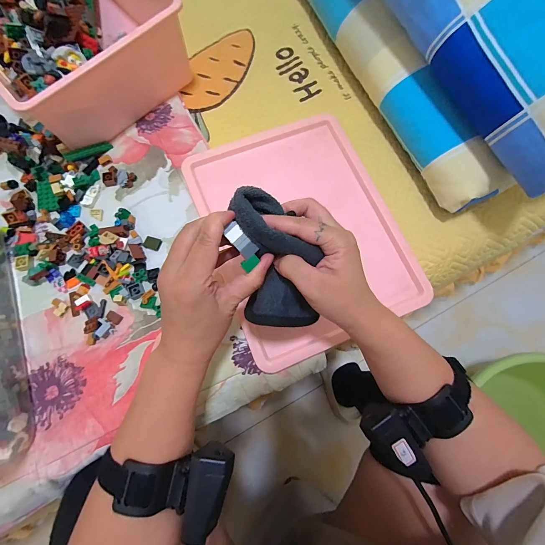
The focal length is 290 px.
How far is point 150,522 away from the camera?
0.231 meters

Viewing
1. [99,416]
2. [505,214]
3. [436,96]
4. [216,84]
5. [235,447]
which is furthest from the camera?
[235,447]

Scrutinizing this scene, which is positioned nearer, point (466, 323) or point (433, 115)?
point (433, 115)

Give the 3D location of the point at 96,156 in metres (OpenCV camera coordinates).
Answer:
(-0.254, -0.168, 0.422)

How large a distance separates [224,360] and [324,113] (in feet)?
1.230

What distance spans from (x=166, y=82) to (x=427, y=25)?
1.141ft

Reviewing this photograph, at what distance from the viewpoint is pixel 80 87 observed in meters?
0.357

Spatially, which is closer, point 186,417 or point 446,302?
point 186,417

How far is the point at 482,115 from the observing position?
0.330 metres

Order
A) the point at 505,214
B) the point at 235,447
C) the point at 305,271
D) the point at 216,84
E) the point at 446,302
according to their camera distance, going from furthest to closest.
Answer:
the point at 446,302, the point at 235,447, the point at 216,84, the point at 505,214, the point at 305,271

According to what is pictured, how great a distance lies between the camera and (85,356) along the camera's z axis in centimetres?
34.1

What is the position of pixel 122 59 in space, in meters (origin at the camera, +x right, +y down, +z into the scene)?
(-0.189, -0.269, 0.370)

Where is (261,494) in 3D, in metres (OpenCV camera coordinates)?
(-0.027, 0.533, 0.705)

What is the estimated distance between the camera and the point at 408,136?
39.2cm

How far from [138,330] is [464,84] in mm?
470

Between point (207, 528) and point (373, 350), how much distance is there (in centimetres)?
20.4

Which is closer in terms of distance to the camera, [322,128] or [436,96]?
[436,96]

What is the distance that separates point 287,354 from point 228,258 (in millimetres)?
141

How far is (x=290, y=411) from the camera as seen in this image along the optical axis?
2.529ft

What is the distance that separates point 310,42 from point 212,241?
431 mm

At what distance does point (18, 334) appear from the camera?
1.141 ft

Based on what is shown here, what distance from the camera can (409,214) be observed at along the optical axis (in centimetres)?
39.9

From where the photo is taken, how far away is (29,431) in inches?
12.48
